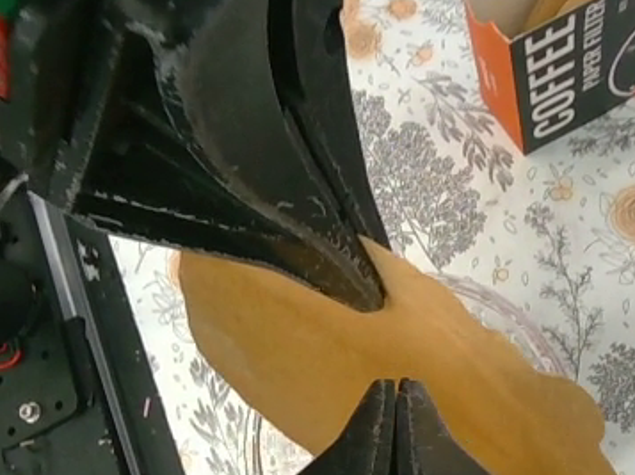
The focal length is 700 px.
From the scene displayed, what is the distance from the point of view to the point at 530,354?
0.404 meters

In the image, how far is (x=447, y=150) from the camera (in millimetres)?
471

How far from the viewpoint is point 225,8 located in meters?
0.084

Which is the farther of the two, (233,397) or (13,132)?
(233,397)

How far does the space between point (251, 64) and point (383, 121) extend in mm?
397

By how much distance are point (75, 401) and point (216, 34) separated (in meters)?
0.453

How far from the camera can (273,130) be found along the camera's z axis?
12.3 centimetres

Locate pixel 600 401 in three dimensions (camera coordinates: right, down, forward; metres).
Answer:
(0.163, 0.094, 0.380)

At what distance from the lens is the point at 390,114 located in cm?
49.6

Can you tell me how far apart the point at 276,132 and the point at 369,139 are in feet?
1.235

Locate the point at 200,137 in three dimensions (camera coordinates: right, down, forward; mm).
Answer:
(-16, -14, 102)

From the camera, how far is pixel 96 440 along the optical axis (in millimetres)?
485

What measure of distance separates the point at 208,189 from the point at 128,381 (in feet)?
1.259

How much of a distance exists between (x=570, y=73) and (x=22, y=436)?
43.0 cm

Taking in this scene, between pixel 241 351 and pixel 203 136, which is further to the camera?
pixel 241 351

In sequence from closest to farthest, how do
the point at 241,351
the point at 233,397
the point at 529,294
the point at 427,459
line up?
the point at 427,459
the point at 241,351
the point at 529,294
the point at 233,397

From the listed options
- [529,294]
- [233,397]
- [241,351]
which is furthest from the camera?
[233,397]

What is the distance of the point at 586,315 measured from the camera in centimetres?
40.1

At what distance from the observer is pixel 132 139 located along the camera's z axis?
0.148m

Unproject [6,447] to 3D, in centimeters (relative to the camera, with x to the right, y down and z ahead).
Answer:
(-21.6, 14.7, 50.0)

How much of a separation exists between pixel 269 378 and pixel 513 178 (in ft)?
1.007

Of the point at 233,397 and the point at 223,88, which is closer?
the point at 223,88

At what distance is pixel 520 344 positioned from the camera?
1.340ft
